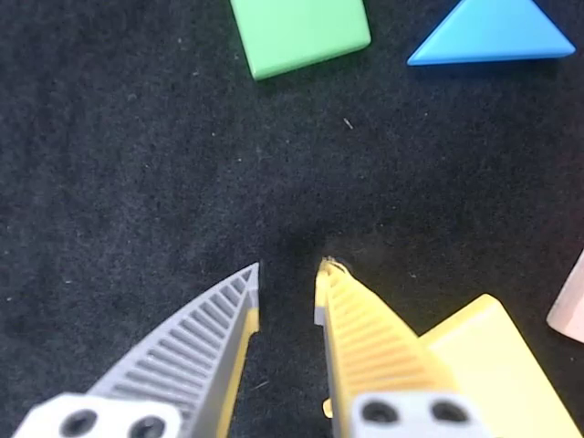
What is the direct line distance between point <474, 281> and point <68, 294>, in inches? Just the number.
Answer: 5.7
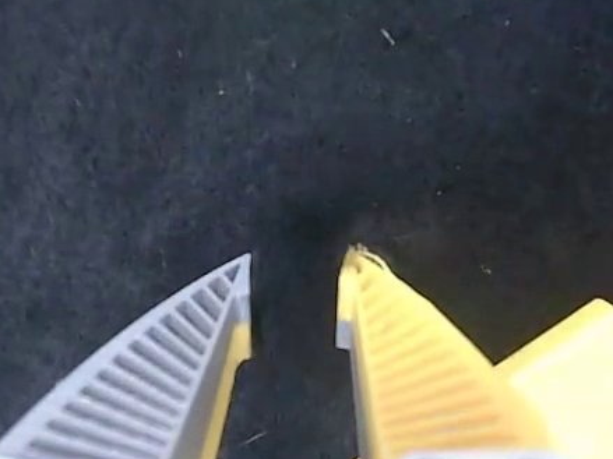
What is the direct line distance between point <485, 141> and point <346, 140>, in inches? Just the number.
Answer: 1.2
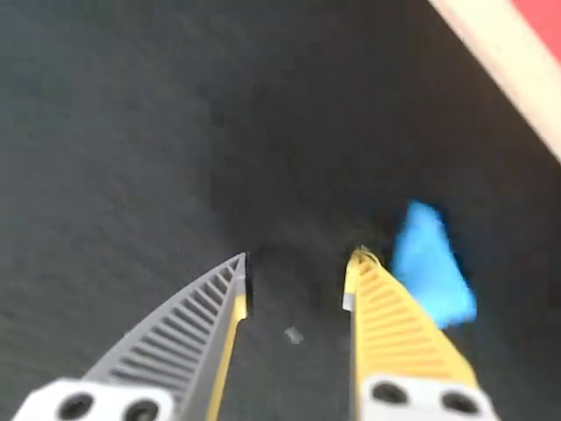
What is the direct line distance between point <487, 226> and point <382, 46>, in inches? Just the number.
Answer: 2.3
